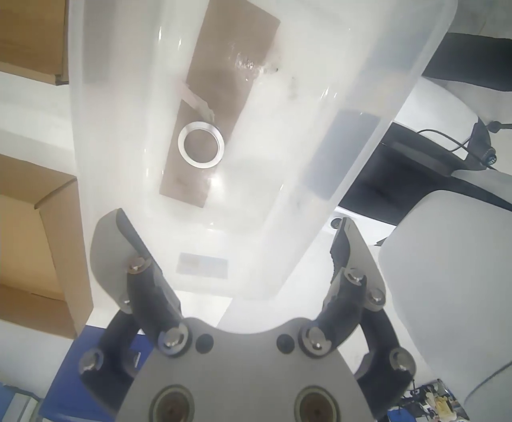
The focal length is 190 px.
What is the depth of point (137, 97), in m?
0.193
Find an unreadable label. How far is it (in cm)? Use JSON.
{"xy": [203, 265], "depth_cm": 23.6}
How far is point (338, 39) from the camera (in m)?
0.173
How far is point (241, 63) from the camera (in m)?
0.182
